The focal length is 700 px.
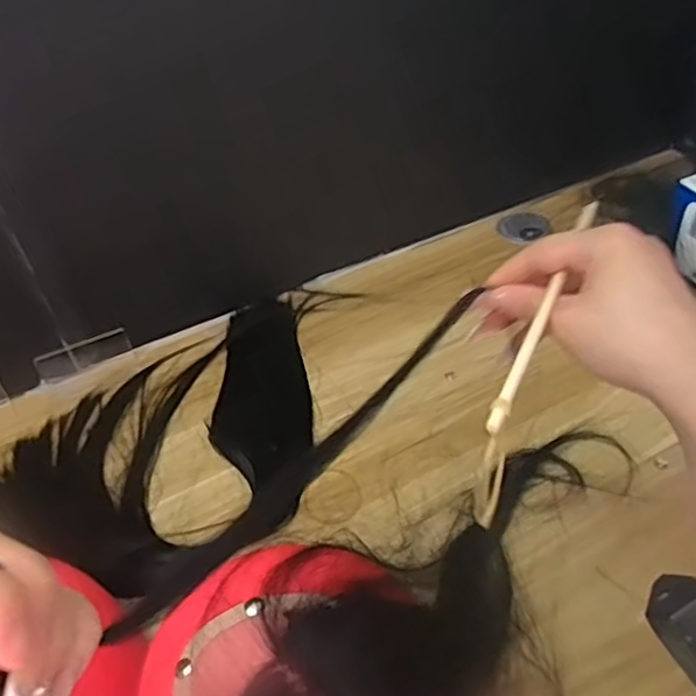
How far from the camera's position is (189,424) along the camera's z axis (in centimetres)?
58.3

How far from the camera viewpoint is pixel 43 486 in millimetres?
548

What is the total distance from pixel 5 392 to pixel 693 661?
566mm

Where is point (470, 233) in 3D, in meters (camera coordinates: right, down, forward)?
(0.133, -0.121, 0.773)

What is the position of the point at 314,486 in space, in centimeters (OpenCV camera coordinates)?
(-2.5, 10.6, 52.5)

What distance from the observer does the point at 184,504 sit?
1.708 feet

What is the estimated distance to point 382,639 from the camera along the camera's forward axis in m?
0.368

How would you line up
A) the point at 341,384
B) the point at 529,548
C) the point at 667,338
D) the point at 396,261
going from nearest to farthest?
the point at 667,338, the point at 529,548, the point at 341,384, the point at 396,261

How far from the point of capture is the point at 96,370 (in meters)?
0.642

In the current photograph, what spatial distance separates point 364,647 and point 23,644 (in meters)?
0.204

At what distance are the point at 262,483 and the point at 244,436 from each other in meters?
0.050

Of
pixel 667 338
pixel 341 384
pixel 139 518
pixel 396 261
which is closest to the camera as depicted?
pixel 667 338

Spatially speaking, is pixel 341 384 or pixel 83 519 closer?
pixel 83 519

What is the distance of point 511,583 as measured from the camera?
0.444m

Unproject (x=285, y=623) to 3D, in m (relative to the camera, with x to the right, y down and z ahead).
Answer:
(-0.029, 0.126, 0.309)

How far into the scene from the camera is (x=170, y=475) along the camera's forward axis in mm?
545

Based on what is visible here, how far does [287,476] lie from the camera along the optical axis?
53.3cm

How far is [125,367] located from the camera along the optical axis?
0.647m

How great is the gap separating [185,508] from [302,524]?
3.55 inches

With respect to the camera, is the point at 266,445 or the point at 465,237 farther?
the point at 465,237

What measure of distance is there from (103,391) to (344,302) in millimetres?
242

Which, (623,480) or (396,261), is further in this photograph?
(396,261)

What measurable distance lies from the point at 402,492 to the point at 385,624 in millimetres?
145
